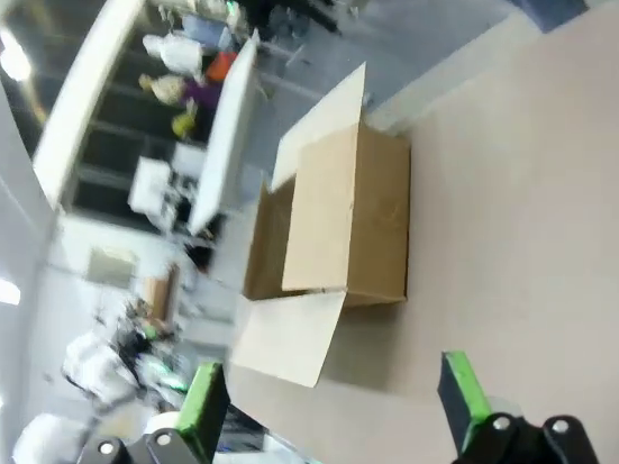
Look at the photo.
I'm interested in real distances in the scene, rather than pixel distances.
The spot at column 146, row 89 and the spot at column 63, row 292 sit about 2.95 m from each other.
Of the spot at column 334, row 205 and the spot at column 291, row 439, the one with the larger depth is the spot at column 291, row 439.
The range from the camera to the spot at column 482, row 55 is 1.70 m.
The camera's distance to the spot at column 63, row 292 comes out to 4.46 m.
